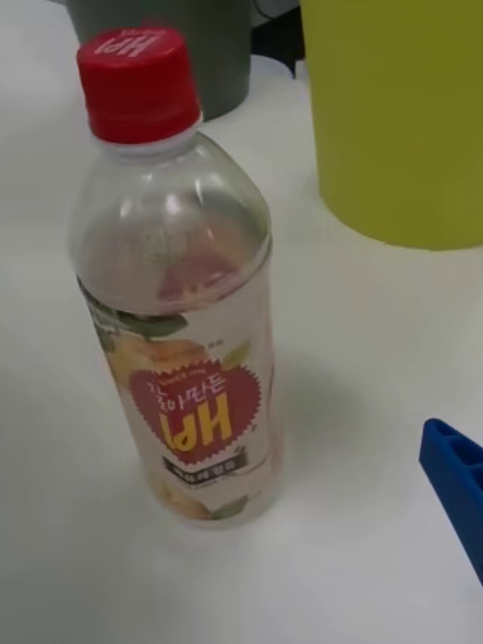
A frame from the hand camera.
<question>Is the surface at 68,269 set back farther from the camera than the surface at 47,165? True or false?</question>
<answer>false</answer>
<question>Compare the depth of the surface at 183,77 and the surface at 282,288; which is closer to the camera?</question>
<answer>the surface at 183,77</answer>
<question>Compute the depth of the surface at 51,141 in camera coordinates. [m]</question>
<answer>0.564m</answer>
